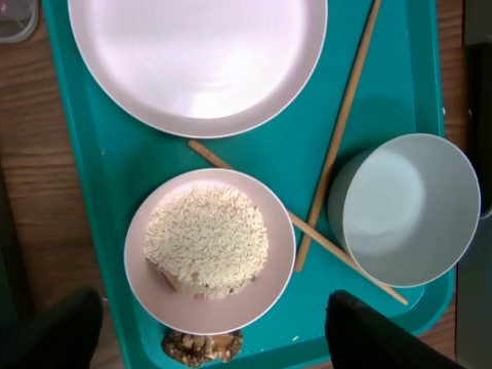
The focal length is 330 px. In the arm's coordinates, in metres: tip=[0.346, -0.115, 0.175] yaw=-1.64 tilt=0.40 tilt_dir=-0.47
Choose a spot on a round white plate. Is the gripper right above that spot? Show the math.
Round white plate: at (193, 51)
Where the gripper would land: (178, 209)
Error right in the picture: about 0.012 m
Error up in the picture: about 0.121 m
Picture right, in the arm's axes = (cos(yaw), sin(yaw)) = (cos(-1.64), sin(-1.64)) = (-0.069, -0.998)
Picture up, in the arm's axes = (-sin(yaw), cos(yaw)) = (0.998, -0.069)
Move = error right * picture right + error up * picture up = 0.012 * (-0.069, -0.998) + 0.121 * (0.998, -0.069) = (0.120, -0.020) m
Target = tip + move = (0.346, -0.115) + (0.120, -0.020) = (0.466, -0.135) m
Length of the move = sqrt(0.120^2 + (-0.020)^2) = 0.122 m
Lined up (within 0.02 m)? 0.122 >= 0.02, so no
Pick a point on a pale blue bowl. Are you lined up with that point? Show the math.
Pale blue bowl: at (409, 209)
Where the gripper would land: (178, 209)
Error right in the picture: about 0.208 m
Error up in the picture: about -0.004 m
Picture right, in the arm's axes = (cos(yaw), sin(yaw)) = (cos(-1.64), sin(-1.64)) = (-0.069, -0.998)
Picture up, in the arm's axes = (-sin(yaw), cos(yaw)) = (0.998, -0.069)
Move = error right * picture right + error up * picture up = 0.208 * (-0.069, -0.998) + (-0.004) * (0.998, -0.069) = (-0.018, -0.207) m
Target = tip + move = (0.346, -0.115) + (-0.018, -0.207) = (0.328, -0.322) m
Length of the move = sqrt((-0.018)^2 + (-0.207)^2) = 0.208 m
Lined up (within 0.02 m)? 0.208 >= 0.02, so no
